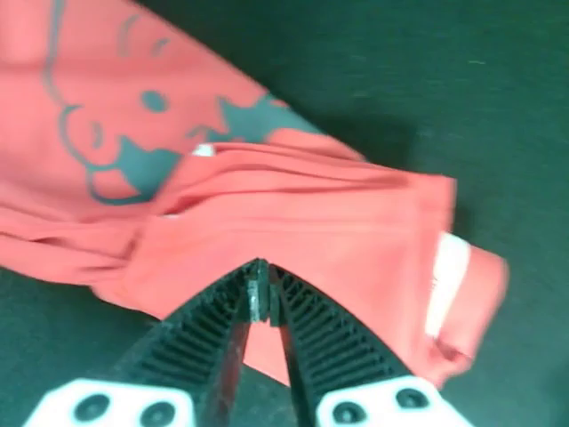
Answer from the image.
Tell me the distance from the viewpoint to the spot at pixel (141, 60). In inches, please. 6.8 inches
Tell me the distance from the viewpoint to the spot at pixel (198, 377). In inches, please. 3.3 inches
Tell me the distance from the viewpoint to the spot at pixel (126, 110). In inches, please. 6.8 inches
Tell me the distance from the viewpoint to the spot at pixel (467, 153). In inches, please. 7.1 inches
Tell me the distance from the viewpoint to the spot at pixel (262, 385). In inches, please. 7.9 inches
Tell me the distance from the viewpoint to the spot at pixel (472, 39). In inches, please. 6.9 inches
